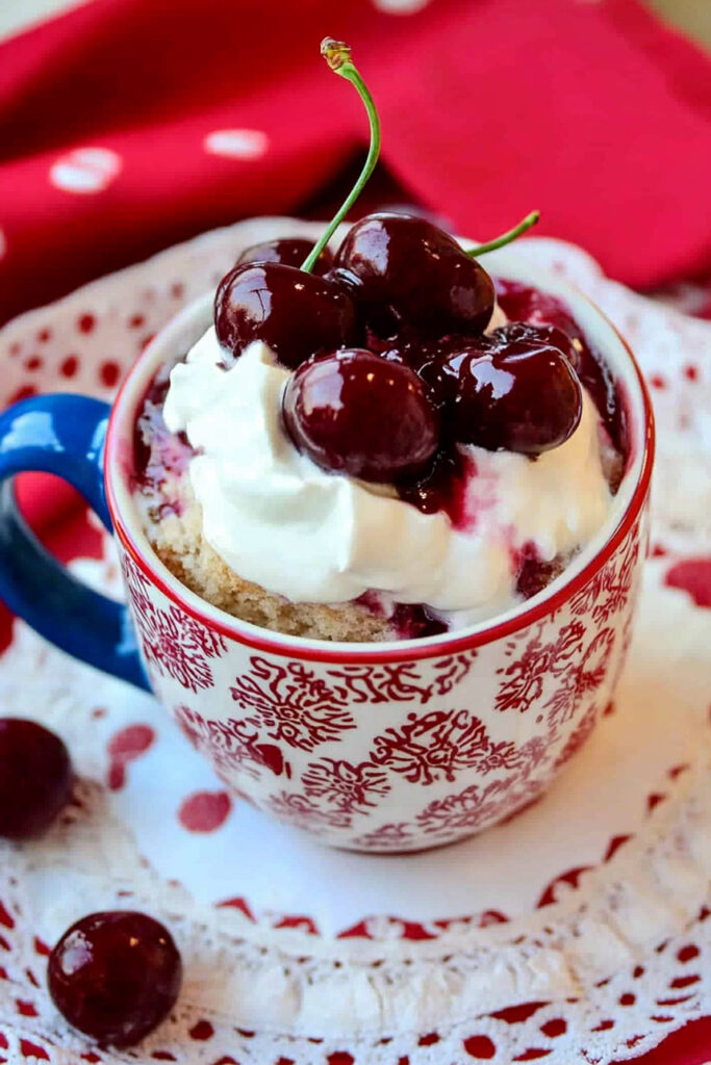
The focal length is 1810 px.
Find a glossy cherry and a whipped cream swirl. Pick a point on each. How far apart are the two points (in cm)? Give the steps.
Glossy cherry: at (412, 278), depth ≈ 29.1 cm
Whipped cream swirl: at (362, 518), depth ≈ 27.6 cm
Offset in the image plane ≈ 4.0 cm
Depth offset = 29.1 - 27.6 = 1.5 cm
Straight-line distance = √(offset in the image plane² + depth offset²) = √(4.0² + 1.5²) = 4.3 cm
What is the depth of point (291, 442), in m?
0.28
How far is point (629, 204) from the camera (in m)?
0.44
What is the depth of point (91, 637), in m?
0.35
